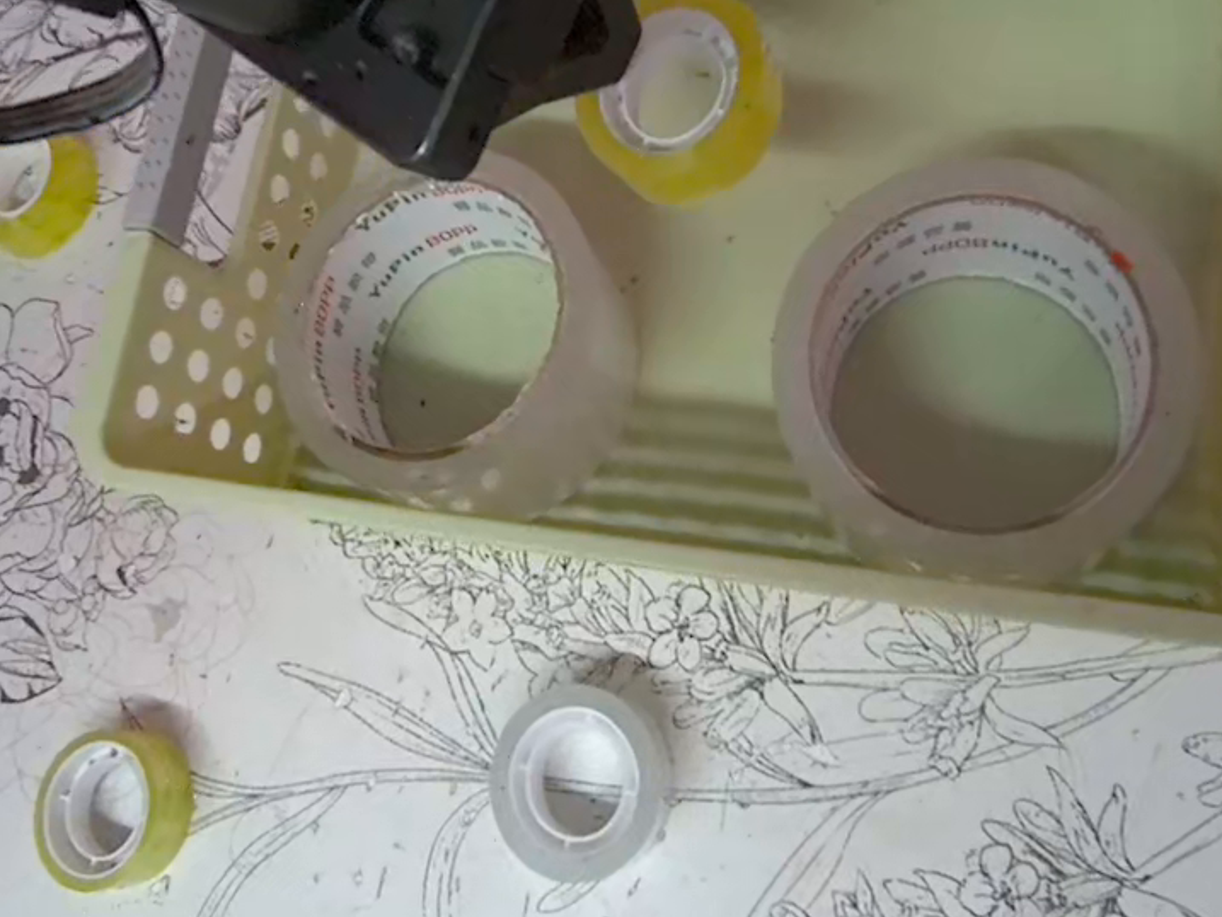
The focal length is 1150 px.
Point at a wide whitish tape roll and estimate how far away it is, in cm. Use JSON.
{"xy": [1008, 220], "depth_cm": 29.4}
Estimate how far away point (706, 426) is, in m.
0.34
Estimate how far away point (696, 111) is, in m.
0.31
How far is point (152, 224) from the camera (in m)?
0.32
